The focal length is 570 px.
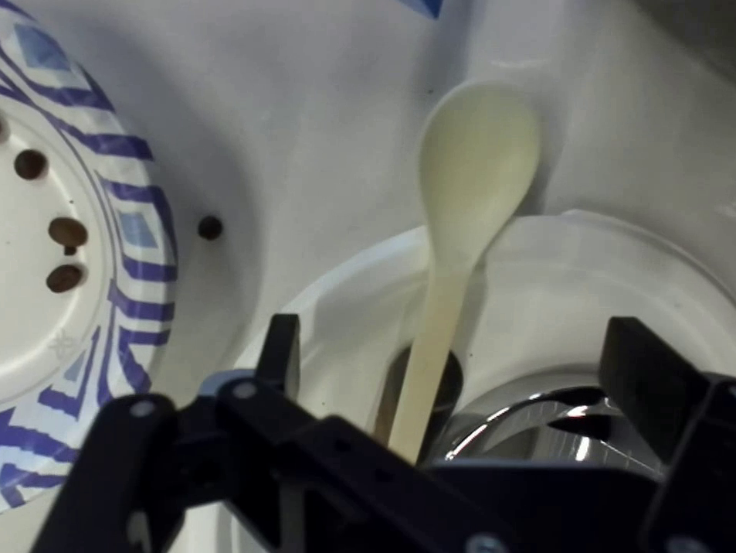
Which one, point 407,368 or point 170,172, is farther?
point 407,368

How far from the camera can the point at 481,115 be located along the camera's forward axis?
7.33 inches

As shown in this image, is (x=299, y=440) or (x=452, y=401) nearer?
(x=299, y=440)

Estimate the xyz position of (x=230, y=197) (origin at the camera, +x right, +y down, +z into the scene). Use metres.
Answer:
(-0.045, -0.026, 0.182)

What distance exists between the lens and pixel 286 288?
0.627 ft

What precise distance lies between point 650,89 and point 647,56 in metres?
0.011

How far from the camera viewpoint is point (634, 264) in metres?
0.190

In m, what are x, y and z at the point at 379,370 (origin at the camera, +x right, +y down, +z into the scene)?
(0.004, 0.033, 0.198)

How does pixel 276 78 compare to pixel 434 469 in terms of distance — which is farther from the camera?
pixel 276 78

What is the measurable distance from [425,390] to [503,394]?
31 mm

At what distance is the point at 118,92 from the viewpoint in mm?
171

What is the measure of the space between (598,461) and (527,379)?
1.51 inches

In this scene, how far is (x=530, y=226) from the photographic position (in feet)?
0.592

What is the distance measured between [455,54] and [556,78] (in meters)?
0.036

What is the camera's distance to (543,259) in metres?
0.187

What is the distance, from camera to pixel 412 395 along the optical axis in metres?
0.195

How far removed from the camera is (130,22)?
0.168 metres

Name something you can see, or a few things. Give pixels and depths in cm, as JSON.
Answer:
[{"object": "spoon", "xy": [452, 266], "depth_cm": 18.2}, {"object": "paper bowl", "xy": [112, 146], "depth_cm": 14.1}, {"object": "plate", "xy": [564, 308], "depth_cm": 20.2}, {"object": "metal lid", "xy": [564, 419], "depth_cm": 20.2}]
